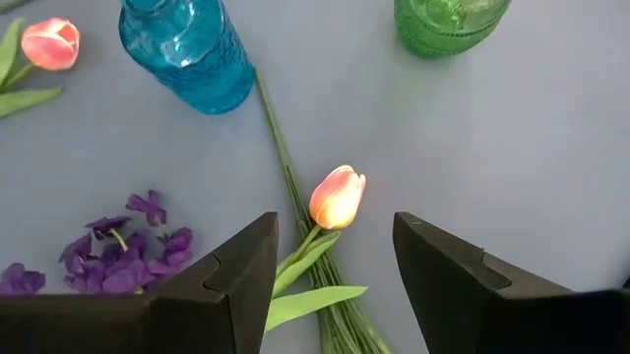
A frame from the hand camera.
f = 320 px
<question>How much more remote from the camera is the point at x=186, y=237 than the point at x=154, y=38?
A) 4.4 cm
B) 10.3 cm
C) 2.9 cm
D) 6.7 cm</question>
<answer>D</answer>
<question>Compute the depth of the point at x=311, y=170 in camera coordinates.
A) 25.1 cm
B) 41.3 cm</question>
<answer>A</answer>
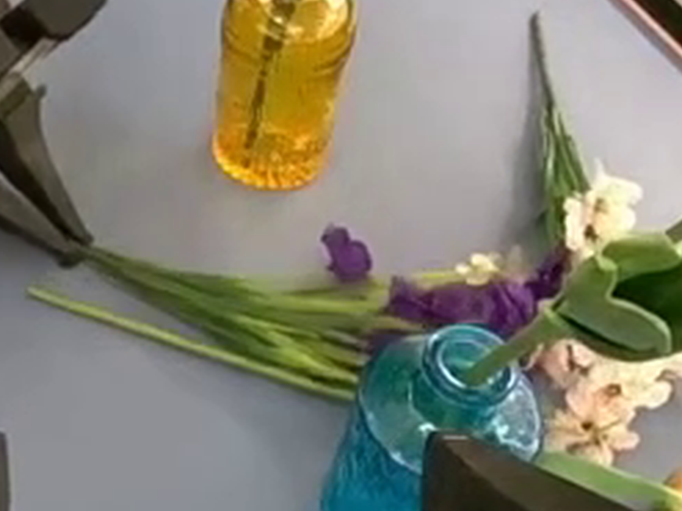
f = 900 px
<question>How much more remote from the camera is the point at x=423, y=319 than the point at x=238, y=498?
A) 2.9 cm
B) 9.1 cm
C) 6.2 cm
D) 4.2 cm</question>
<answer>C</answer>
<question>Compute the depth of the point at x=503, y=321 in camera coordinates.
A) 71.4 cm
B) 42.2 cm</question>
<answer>B</answer>
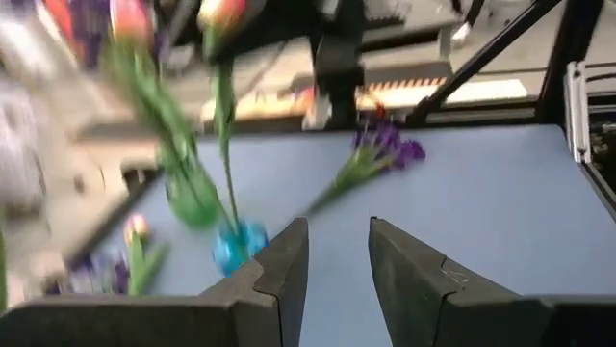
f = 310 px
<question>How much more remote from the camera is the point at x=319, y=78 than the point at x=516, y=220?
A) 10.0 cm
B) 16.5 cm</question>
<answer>B</answer>
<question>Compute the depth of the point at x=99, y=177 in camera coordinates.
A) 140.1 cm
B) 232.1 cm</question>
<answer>B</answer>
